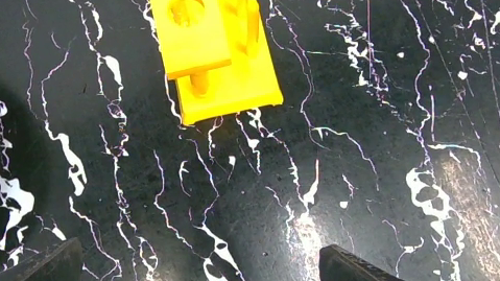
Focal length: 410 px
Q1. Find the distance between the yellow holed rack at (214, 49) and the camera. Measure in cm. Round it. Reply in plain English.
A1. 23 centimeters.

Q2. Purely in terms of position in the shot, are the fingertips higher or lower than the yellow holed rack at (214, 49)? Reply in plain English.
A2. The fingertips are lower in the shot.

